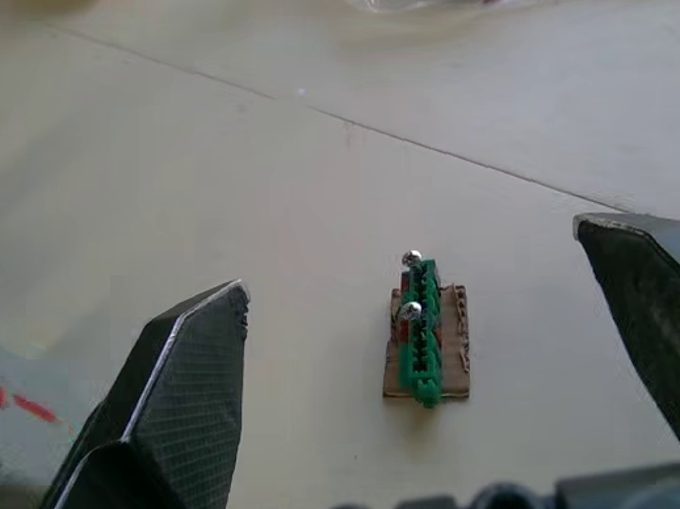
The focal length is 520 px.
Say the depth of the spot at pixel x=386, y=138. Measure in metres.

That's 0.22 m.

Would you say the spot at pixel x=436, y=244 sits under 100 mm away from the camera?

No

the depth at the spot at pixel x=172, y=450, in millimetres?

It's 67 mm away.

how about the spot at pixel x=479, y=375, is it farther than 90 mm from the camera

Yes

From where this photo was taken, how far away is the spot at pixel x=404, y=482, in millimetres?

Roughly 135 mm from the viewpoint.

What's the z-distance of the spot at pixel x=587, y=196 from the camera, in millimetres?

I'd estimate 179 mm.

